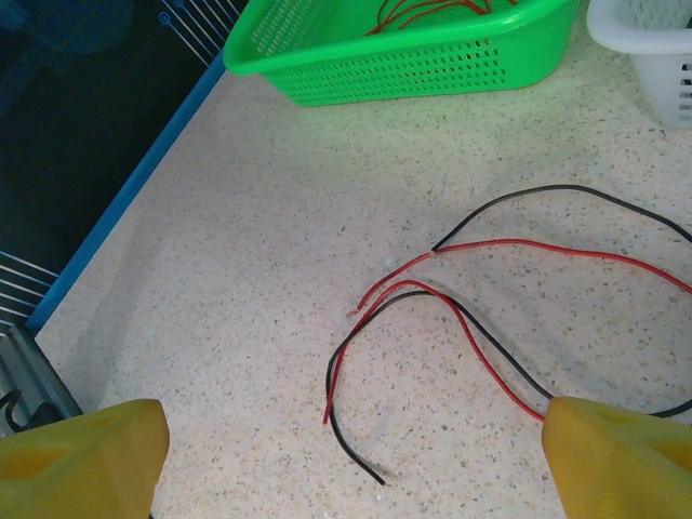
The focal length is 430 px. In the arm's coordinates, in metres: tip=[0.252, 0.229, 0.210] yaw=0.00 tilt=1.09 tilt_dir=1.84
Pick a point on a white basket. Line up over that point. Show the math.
White basket: at (660, 54)
Spot straight below the gripper: (512, 486)
Error right in the image ≈ 0.125 m
Error up in the image ≈ 0.178 m
Image right, in the arm's axes = (cos(yaw), sin(yaw)) = (cos(0.00), sin(0.00)) = (1.000, 0.000)
Image up, in the arm's axes = (-sin(yaw), cos(yaw)) = (0.000, 1.000)
Move = error right × image right + error up × image up = 0.125 × (1.000, 0.000) + 0.178 × (0.000, 1.000) = (0.125, 0.178) m
Goal = tip + move = (0.252, 0.229) + (0.125, 0.178) = (0.377, 0.407) m
Length of the move = √(0.125² + 0.178²) = 0.218 m
Lined up to begin with (within 0.02 m)? 0.218 ≥ 0.02, so no
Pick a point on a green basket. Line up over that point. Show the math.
Green basket: at (314, 58)
Spot straight below the gripper: (512, 486)
Error right in the image ≈ -0.083 m
Error up in the image ≈ 0.333 m
Image right, in the arm's axes = (cos(yaw), sin(yaw)) = (cos(0.00), sin(0.00)) = (1.000, 0.000)
Image up, in the arm's axes = (-sin(yaw), cos(yaw)) = (0.000, 1.000)
Move = error right × image right + error up × image up = -0.083 × (1.000, 0.000) + 0.333 × (0.000, 1.000) = (-0.083, 0.333) m
Goal = tip + move = (0.252, 0.229) + (-0.083, 0.333) = (0.169, 0.562) m
Length of the move = √((-0.083)² + 0.333²) = 0.343 m
Lined up to begin with (within 0.02 m)? 0.343 ≥ 0.02, so no
